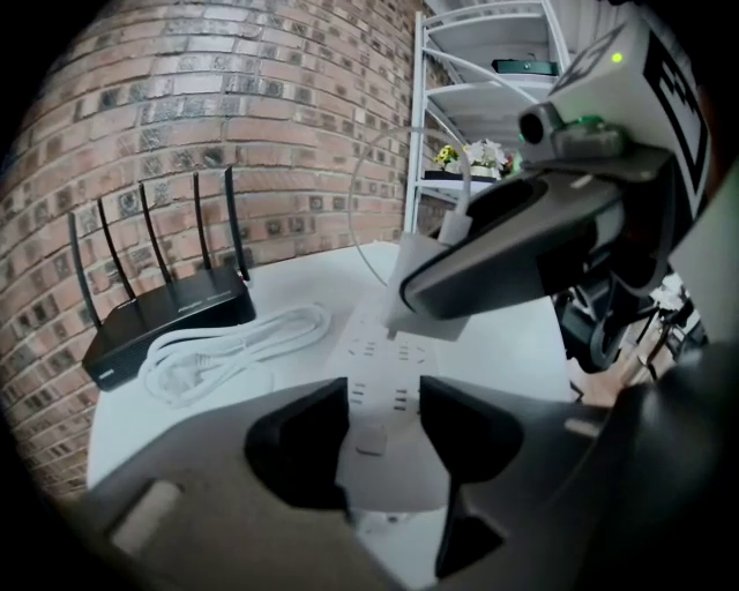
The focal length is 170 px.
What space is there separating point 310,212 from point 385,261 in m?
0.25

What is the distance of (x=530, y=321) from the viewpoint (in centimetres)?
22.1

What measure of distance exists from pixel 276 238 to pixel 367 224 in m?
0.33

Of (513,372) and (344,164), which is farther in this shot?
(344,164)

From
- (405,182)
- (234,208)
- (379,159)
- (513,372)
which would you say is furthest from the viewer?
(405,182)

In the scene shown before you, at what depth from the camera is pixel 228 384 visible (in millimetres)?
119

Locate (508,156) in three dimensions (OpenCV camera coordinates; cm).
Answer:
(50.7, -52.5, 46.0)

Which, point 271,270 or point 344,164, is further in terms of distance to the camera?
point 344,164

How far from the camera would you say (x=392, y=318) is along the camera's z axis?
93 millimetres

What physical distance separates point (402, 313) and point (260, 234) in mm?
434

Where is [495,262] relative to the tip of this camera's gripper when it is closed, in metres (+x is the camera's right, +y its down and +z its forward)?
(0.032, -0.064, -0.059)

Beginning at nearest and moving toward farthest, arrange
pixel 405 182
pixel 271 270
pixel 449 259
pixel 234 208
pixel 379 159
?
1. pixel 449 259
2. pixel 234 208
3. pixel 271 270
4. pixel 379 159
5. pixel 405 182

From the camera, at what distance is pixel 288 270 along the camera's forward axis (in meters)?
0.37

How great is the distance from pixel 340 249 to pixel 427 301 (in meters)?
0.51

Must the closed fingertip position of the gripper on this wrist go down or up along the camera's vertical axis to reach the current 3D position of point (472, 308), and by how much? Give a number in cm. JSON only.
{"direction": "up", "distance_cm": 4.7}

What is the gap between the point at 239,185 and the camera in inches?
11.40

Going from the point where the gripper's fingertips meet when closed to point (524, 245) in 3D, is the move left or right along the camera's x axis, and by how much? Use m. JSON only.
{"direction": "right", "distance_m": 0.039}

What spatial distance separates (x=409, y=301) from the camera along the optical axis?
8.0cm

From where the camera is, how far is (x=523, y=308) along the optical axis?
25.6cm

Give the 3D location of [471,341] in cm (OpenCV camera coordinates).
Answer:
(11.4, 5.7, 18.8)

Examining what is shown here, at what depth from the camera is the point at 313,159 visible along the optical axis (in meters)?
0.38

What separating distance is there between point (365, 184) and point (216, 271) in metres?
0.51

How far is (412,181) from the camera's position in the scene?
2.046 ft

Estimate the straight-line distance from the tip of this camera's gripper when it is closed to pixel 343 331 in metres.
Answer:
0.10

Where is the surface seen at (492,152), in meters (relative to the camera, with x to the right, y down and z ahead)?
(0.431, -0.521, 0.463)

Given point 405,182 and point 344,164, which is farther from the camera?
point 405,182

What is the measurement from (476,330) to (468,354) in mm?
51
